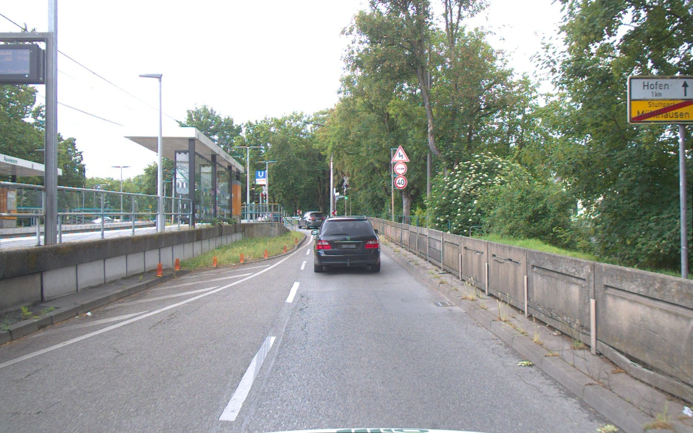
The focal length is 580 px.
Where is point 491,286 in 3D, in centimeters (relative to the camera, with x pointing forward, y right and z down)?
(1021, 244, 122)

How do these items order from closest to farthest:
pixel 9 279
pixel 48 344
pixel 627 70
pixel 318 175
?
pixel 48 344 < pixel 9 279 < pixel 627 70 < pixel 318 175

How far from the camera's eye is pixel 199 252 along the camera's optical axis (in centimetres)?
1896

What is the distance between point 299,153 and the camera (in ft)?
234

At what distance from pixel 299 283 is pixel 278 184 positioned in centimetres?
5474

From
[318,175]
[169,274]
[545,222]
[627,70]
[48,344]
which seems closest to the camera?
[48,344]

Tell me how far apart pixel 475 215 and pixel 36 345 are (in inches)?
853

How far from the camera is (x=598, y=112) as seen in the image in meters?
11.9

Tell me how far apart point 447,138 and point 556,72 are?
1520cm

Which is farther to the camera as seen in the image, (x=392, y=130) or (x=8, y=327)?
(x=392, y=130)

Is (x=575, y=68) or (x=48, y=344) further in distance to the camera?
(x=575, y=68)

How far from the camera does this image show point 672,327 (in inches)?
185

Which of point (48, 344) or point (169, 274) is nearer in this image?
point (48, 344)

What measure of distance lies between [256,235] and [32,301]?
2078 cm

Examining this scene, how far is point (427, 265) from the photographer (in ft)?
52.5

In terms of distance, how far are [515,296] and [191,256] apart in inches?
461

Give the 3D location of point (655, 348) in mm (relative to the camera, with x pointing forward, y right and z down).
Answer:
(4994, 2596, 1107)

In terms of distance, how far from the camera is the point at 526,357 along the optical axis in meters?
6.47

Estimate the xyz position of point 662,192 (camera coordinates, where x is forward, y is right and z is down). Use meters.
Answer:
(12.84, 6.84, -0.42)

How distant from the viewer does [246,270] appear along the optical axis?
16.3 meters

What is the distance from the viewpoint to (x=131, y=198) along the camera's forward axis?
12.9 metres

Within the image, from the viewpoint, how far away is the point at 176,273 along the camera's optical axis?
46.2 feet

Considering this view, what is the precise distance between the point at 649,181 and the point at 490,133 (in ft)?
50.3
